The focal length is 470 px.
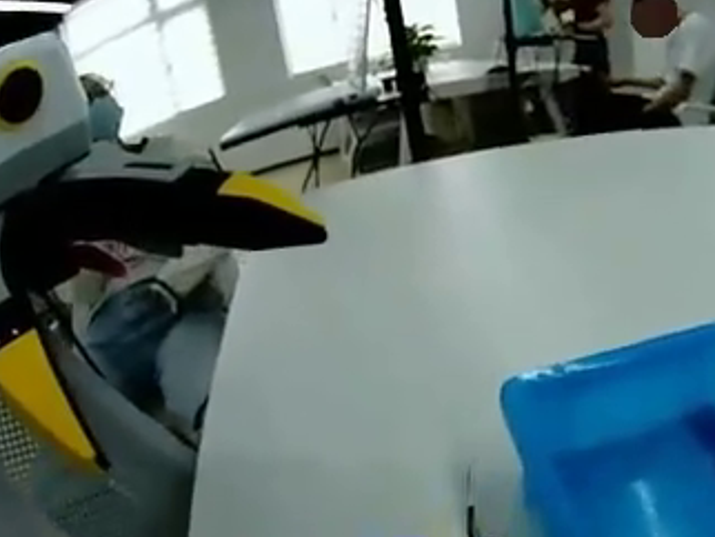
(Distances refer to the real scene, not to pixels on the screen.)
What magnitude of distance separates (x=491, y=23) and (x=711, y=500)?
4558 millimetres

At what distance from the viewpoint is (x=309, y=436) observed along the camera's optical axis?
0.248m

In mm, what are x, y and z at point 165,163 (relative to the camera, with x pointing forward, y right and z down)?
(193, -86, -47)

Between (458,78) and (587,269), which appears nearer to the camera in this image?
(587,269)

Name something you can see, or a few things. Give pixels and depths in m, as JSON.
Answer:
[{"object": "container", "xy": [645, 418], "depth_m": 0.176}]

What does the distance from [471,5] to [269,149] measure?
2.298 m

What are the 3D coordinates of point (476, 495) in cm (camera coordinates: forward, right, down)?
(18.6, 4.9, 10.1)

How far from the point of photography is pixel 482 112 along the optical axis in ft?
8.096

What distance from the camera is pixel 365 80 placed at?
0.689 m

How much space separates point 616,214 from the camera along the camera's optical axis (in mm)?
402

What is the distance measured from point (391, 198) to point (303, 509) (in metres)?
0.422

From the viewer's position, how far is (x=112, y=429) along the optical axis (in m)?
0.227

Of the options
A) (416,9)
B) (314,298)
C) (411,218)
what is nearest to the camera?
(314,298)

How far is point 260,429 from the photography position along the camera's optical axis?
26.3 centimetres

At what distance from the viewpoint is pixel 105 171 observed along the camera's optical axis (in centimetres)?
18.3

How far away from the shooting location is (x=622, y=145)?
603 millimetres

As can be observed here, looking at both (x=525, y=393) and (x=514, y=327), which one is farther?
(x=514, y=327)

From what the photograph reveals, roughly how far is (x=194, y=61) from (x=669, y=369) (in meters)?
4.651
